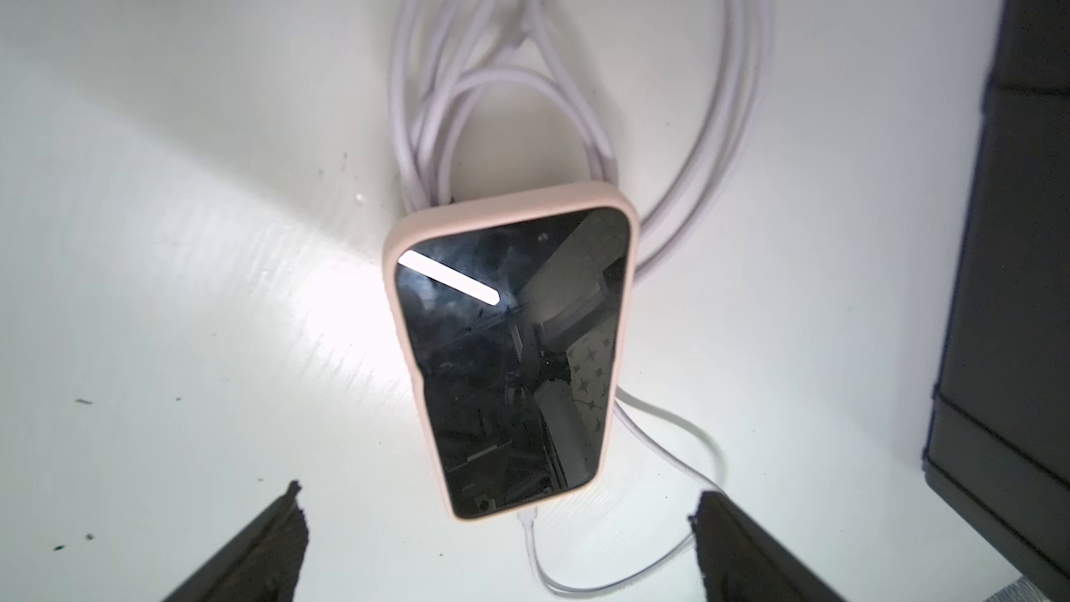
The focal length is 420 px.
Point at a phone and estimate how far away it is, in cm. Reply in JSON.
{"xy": [505, 272], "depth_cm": 11.7}
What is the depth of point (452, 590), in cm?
23.4
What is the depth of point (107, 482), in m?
0.150
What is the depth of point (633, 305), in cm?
16.9
